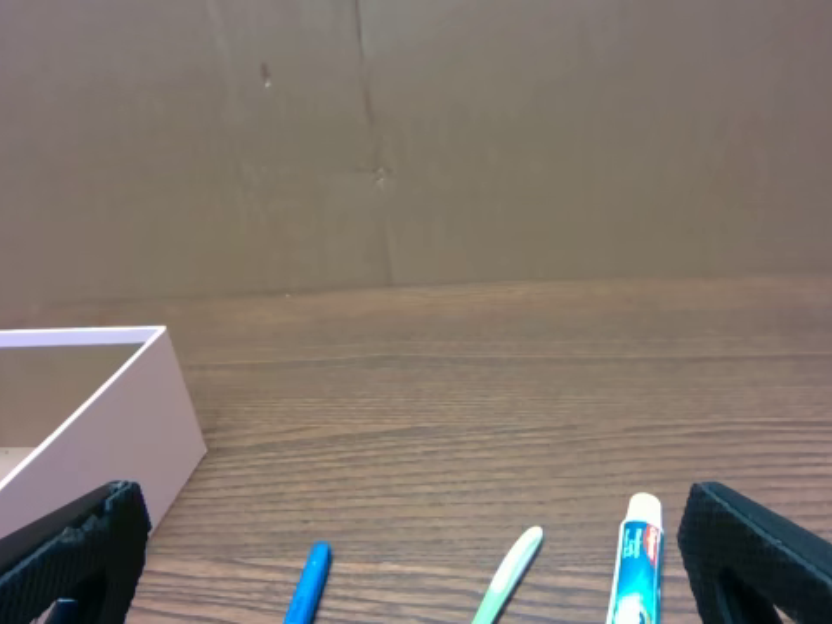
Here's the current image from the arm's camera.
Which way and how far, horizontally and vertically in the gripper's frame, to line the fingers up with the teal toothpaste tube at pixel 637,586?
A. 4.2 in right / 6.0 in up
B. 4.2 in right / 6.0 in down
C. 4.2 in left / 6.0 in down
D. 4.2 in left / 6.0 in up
B.
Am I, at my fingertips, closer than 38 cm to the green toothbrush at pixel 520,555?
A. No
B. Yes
B.
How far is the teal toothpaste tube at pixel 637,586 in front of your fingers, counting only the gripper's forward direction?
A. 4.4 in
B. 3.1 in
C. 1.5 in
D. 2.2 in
A.
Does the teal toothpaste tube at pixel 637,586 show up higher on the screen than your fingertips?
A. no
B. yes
A.
